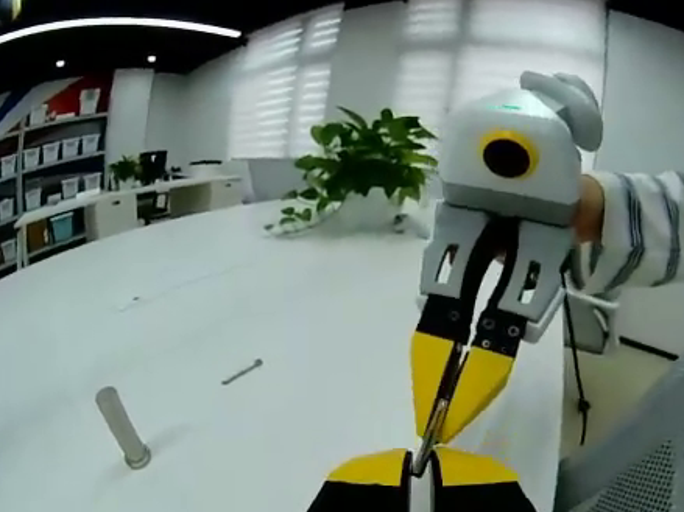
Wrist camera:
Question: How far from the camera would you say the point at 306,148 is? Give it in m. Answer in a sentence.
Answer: I'd say 3.22 m.

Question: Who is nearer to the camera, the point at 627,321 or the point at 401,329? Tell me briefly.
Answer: The point at 401,329, by the look of it.

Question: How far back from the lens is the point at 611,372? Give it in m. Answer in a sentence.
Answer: That's 1.41 m.

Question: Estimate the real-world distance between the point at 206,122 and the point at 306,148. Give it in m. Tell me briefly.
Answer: Looks like 2.17 m.

